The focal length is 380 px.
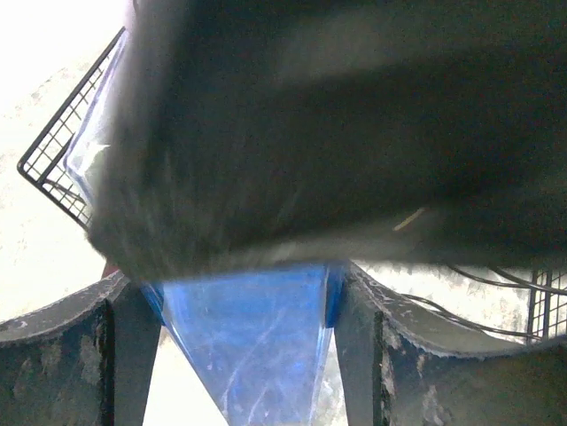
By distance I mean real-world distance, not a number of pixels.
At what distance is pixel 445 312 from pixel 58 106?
1.589 ft

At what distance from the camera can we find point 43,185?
259 millimetres

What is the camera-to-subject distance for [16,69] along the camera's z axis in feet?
1.483

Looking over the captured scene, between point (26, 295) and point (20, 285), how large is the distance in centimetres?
1.4

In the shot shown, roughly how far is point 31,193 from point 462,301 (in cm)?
44.3

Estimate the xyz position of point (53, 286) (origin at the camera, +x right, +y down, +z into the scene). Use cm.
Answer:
(-21.9, 7.0, 35.1)

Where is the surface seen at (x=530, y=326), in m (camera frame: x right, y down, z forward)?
(0.201, 0.092, 0.318)

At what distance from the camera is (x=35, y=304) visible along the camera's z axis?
34.2 cm

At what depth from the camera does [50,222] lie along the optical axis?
38.2cm

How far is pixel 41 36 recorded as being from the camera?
45.5cm

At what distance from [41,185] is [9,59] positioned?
298 mm

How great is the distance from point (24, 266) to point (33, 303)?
41mm

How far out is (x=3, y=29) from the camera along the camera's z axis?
422 mm

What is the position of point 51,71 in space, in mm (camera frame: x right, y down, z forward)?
(-304, -185, 484)

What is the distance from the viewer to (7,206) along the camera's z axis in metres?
0.393

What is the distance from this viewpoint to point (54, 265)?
0.360 metres

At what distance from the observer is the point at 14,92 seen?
46.3 cm
